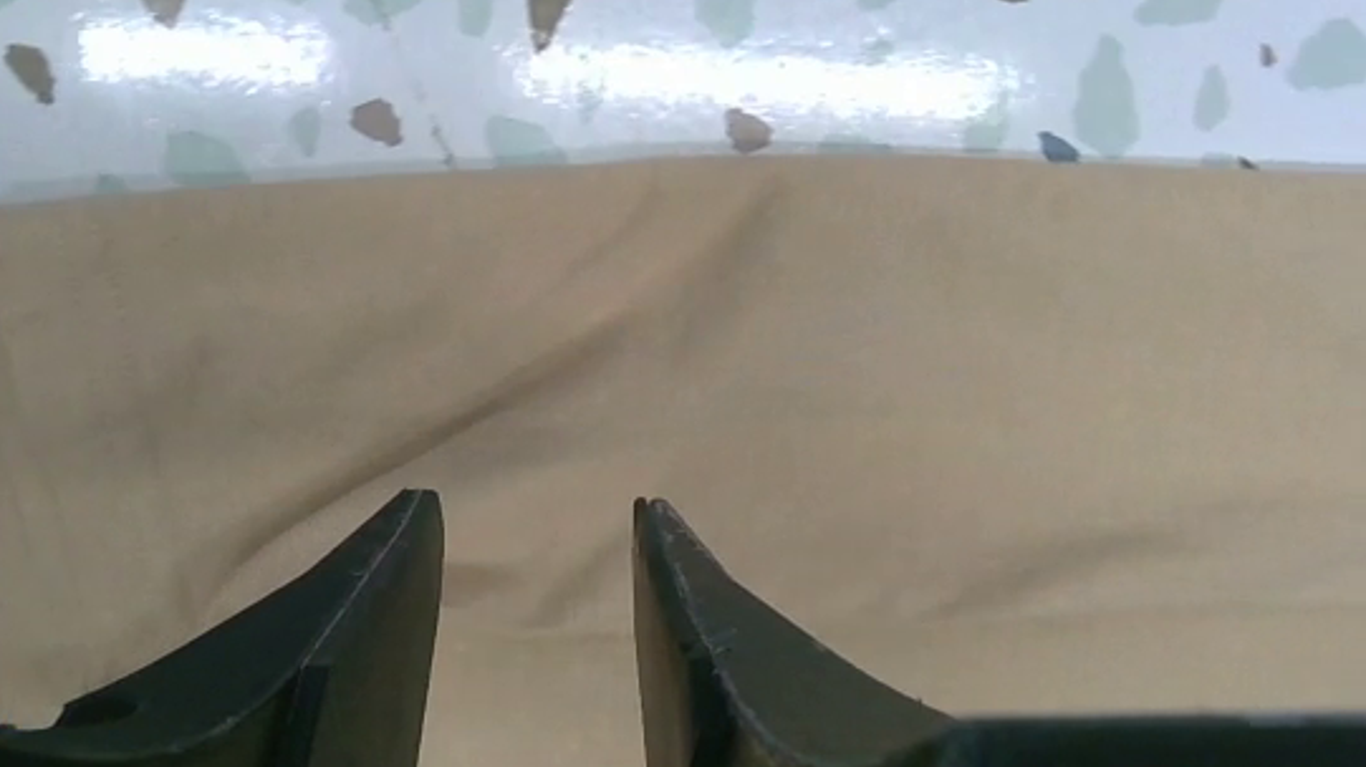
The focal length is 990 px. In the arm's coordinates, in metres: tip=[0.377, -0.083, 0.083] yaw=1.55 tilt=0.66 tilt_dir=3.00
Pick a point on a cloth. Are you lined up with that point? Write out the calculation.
Cloth: pixel (1031, 427)
Spot straight below the gripper: (517, 404)
Offset right in the picture ≈ 0.123 m
Offset up in the picture ≈ -0.008 m
Picture right, in the arm's axes = (cos(yaw), sin(yaw)) = (cos(1.55), sin(1.55)) = (0.021, 1.000)
Picture up, in the arm's axes = (-sin(yaw), cos(yaw)) = (-1.000, 0.021)
Move = offset right × picture right + offset up × picture up = 0.123 × (0.021, 1.000) + (-0.008) × (-1.000, 0.021) = (0.011, 0.123) m
Target = tip + move = (0.377, -0.083) + (0.011, 0.123) = (0.388, 0.040) m
Distance to move = √(0.011² + 0.123²) = 0.123 m
Lined up (within 0.02 m)? 0.123 ≥ 0.02, so no
